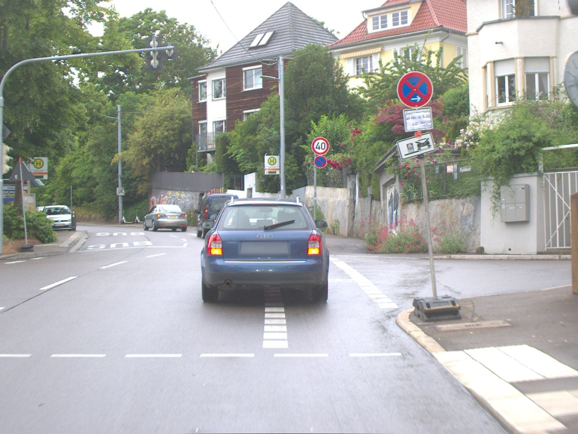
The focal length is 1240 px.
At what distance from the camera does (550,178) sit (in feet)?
98.0

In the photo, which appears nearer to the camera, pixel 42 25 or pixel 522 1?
pixel 42 25

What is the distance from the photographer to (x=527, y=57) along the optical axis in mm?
48004

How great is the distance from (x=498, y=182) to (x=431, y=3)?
153 feet

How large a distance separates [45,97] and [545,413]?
33636 millimetres

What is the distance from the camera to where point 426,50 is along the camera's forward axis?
68.6 metres

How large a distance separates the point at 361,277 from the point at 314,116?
3939 centimetres

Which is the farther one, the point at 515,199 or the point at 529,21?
the point at 529,21

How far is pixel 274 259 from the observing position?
15.7 metres

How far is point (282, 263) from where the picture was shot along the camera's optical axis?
1564 centimetres

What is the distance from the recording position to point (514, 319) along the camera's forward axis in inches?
539

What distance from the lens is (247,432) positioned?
26.2 feet

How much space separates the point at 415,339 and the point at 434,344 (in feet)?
1.85

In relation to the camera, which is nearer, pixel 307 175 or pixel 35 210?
pixel 35 210

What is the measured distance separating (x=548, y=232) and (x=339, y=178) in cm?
2369

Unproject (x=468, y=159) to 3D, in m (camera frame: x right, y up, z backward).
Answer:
(5.03, 1.60, -34.64)

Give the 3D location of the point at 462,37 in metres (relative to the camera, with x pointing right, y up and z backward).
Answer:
(10.34, 10.61, -73.95)

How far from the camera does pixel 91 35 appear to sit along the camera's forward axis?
44178 mm

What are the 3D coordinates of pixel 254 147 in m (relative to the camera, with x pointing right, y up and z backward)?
(-1.92, 3.91, -69.78)

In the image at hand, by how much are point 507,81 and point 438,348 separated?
1502 inches

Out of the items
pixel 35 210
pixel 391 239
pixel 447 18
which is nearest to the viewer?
pixel 391 239

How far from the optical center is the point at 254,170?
2932 inches

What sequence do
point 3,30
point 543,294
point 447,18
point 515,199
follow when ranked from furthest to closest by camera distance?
point 447,18, point 3,30, point 515,199, point 543,294
